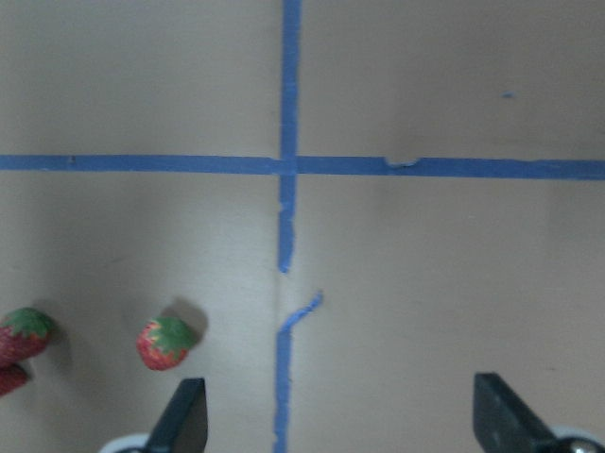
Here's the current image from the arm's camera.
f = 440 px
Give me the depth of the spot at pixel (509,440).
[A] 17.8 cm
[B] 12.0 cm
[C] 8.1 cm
B
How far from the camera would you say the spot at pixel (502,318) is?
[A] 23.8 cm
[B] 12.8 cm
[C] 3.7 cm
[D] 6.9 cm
A
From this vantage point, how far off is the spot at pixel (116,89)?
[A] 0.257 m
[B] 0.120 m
A
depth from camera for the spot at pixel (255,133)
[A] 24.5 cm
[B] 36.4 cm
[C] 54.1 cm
A
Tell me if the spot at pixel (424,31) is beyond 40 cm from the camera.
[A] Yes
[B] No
B
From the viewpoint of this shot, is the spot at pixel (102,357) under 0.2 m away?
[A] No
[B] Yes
A
